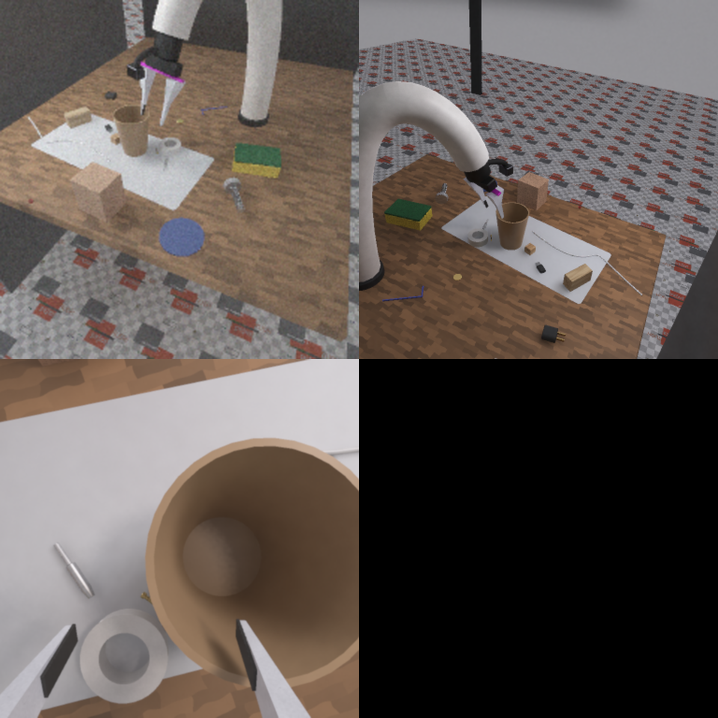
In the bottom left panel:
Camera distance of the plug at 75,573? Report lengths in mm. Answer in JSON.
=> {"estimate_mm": 197}
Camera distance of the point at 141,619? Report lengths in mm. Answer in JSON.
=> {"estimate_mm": 185}
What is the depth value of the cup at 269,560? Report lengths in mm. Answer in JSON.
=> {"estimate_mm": 191}
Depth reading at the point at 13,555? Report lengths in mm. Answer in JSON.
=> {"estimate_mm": 204}
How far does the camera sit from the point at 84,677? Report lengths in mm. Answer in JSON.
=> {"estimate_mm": 183}
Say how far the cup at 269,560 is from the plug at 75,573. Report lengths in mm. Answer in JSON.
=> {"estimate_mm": 130}
